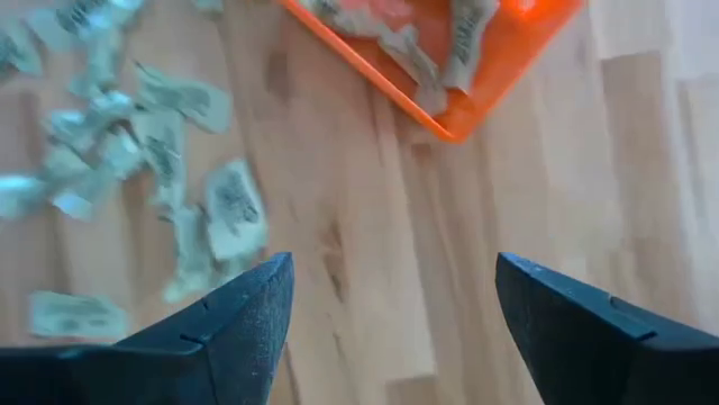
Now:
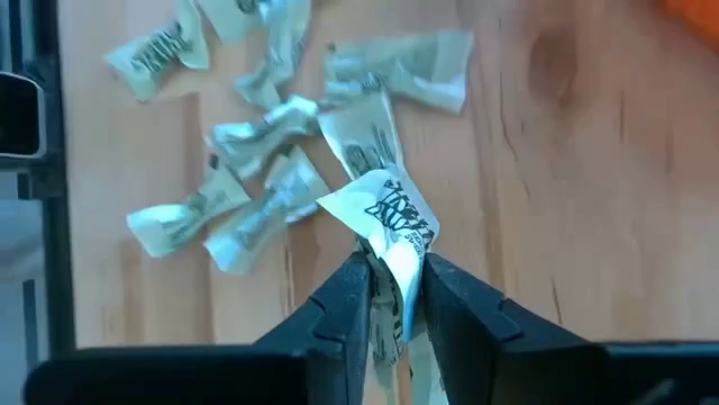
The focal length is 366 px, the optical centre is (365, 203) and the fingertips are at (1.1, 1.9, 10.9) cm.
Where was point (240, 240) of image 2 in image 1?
[83, 195]
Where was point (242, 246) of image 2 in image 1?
[84, 199]
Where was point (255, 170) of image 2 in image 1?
[89, 143]
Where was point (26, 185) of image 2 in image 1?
out of view
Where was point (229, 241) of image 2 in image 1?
[74, 196]
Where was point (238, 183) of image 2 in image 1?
[76, 155]
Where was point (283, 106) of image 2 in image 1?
[105, 99]
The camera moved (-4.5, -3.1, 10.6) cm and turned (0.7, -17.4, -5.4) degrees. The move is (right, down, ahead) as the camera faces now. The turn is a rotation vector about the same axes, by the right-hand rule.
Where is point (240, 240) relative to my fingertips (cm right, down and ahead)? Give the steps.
Same point in image 1: (83, 195)
Lens distortion: small
Corrected for the turn = (83, 195) rotated by (-0.7, 17.4, 5.4) degrees = (232, 183)
Disparity in y = 183 - 240 = -57 px
Pixels from centre = 183 - 203 = -20 px
Depth = (focal length × move down - pixels from centre × move ahead) / disparity = (366 × (-3.1) - (-20) × 10.6) / (-57) = (-1134.6 - (-212)) / (-57) = -922.6 / (-57) = 16.2 cm
Right of the camera = (x - centre x) × depth / focal length = (240 - 365) × 16.2 / 366 = -5.5 cm
Down from the camera = (y - centre y) × depth / focal length = (240 - 203) × 16.2 / 366 = 1.6 cm
From the fingertips = (right, down, depth) - fingertips = (-5.5, 1.6, 16.2) - (1.1, 1.9, 10.9) = (-6.6, -0.3, 5.3) cm
Between the fingers? no
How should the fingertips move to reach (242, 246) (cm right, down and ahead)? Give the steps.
Same point in image 1: (84, 199)
Lens distortion: small
Corrected for the turn = (84, 199) rotated by (-0.7, 17.4, 5.4) degrees = (232, 186)
Disparity in y = 186 - 246 = -60 px
Pixels from centre = 186 - 203 = -17 px
Depth = (focal length × move down - pixels from centre × move ahead) / disparity = (366 × (-3.1) - (-17) × 10.6) / (-60) = (-1134.6 - (-180.2)) / (-60) = -954.4 / (-60) = 15.9 cm
Right of the camera = (x - centre x) × depth / focal length = (242 - 365) × 15.9 / 366 = -5.3 cm
Down from the camera = (y - centre y) × depth / focal length = (246 - 203) × 15.9 / 366 = 1.9 cm
From the fingertips = (right, down, depth) - fingertips = (-5.3, 1.9, 15.9) - (1.1, 1.9, 10.9) = (-6.4, 0.0, 5.0) cm
Between the fingers? no
